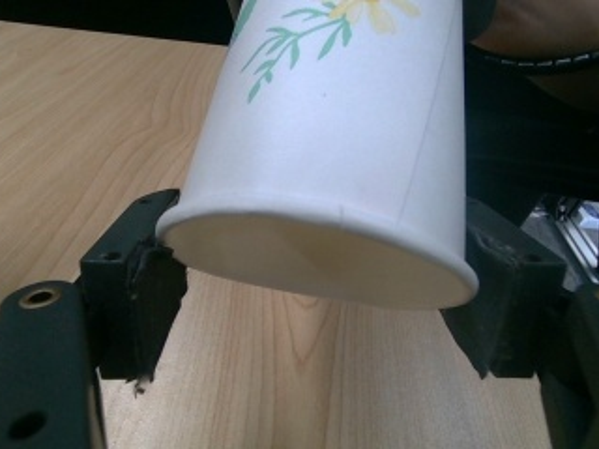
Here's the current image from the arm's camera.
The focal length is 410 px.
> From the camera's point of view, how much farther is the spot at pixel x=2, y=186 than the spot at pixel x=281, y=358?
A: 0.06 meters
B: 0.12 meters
A
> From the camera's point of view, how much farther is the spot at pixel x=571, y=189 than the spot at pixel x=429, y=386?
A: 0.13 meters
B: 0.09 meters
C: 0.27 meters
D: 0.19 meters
D
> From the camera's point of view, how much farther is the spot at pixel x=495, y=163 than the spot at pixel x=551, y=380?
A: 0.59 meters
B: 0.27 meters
B
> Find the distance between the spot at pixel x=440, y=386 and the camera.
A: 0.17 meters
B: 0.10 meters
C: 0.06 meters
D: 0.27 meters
A
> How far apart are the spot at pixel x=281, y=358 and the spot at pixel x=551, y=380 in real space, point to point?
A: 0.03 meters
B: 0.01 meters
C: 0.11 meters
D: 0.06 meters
C
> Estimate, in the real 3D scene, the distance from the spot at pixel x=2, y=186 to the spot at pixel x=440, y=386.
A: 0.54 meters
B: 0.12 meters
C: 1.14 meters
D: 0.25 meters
D
